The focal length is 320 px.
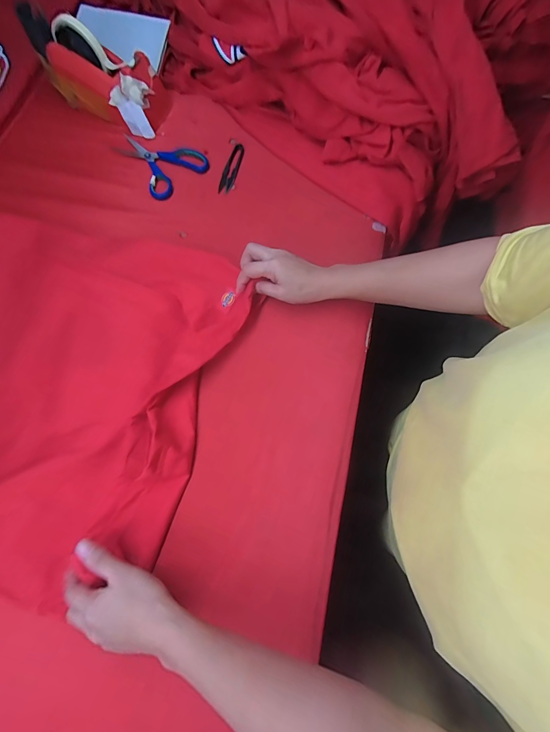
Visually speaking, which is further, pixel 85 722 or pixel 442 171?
pixel 442 171

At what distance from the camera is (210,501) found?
0.431m

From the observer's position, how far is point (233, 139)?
57.0 cm

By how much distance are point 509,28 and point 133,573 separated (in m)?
0.942

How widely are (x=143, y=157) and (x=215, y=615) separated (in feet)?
2.308

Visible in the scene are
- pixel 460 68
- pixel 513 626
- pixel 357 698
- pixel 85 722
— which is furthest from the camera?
pixel 460 68

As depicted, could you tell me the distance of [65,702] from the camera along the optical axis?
1.244 feet

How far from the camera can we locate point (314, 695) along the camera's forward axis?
0.265m

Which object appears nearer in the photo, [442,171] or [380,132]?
[380,132]

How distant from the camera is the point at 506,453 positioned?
0.699 feet

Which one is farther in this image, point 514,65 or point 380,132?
point 514,65

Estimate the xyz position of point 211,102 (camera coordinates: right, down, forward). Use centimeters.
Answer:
(-11.7, -48.6, 59.2)

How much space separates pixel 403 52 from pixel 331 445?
57.0 cm

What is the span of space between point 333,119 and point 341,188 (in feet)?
0.320

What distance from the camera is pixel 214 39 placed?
527mm

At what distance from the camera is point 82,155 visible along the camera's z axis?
0.580 m

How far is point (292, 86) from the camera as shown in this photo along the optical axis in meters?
0.515

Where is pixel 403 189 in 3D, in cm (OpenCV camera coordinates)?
(20.1, -27.7, 50.4)

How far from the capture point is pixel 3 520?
0.391 m

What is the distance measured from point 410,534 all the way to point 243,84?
28.16 inches

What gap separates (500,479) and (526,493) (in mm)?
18

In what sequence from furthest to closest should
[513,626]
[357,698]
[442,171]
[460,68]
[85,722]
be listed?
[442,171] → [460,68] → [85,722] → [357,698] → [513,626]

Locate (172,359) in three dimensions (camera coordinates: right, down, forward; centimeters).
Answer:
(-13.7, -0.8, 43.0)
